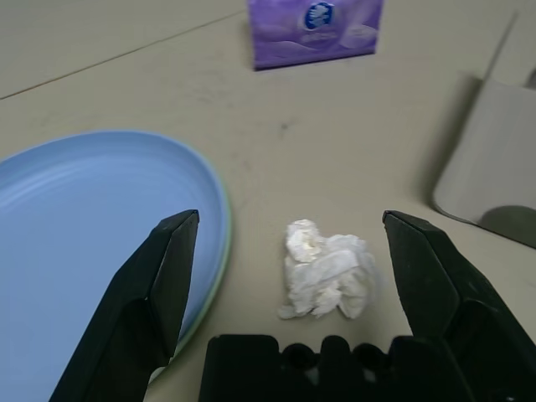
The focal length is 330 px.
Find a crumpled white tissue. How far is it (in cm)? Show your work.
Location: (326, 270)
Edge pixels: (284, 268), (375, 277)
Size in pixels = sqrt((375 - 284)^2 + (277 - 268)^2) = 91 px
True size ≈ 4.5 cm
Depth = focal length * true size / size in pixels = 330 * 4.5 / 91 = 16.3 cm
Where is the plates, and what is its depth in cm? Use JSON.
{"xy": [84, 219], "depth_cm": 21.1}
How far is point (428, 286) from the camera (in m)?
0.090
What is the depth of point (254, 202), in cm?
21.5
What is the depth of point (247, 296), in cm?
17.5
